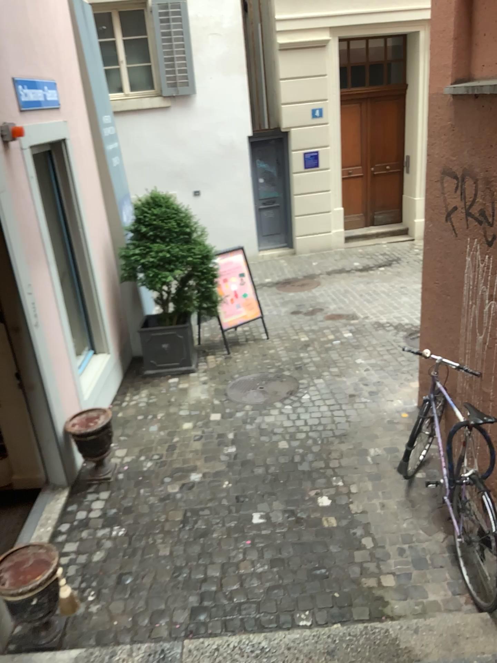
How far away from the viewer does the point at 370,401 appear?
4859 mm

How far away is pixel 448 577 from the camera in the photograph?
3049 millimetres

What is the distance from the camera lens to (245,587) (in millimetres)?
3131

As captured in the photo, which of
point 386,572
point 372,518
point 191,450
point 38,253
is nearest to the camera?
point 386,572

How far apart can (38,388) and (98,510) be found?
0.94 m

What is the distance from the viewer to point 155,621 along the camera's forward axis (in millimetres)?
2936

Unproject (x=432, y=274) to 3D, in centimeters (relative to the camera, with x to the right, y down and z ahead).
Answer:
(124, -33, 373)

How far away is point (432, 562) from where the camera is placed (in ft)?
10.4

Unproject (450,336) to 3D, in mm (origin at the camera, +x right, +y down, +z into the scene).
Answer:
(1348, 83, 3688)

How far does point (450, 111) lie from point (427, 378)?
72.7 inches

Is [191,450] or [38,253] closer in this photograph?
[38,253]

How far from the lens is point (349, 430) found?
14.7 feet

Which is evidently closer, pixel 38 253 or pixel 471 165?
pixel 471 165

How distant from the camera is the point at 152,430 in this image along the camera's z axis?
4.81m

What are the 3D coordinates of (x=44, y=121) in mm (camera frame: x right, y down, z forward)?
(-1560, -1552, 4262)

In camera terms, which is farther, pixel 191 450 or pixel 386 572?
pixel 191 450

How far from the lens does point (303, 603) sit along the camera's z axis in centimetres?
300

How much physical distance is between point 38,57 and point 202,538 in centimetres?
371

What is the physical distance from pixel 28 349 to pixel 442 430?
278 centimetres

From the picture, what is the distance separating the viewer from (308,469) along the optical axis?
409 centimetres

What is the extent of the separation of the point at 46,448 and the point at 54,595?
1.35 metres

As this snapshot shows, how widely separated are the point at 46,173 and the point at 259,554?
10.4 ft

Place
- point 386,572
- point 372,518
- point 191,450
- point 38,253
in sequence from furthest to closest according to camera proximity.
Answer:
point 191,450
point 38,253
point 372,518
point 386,572
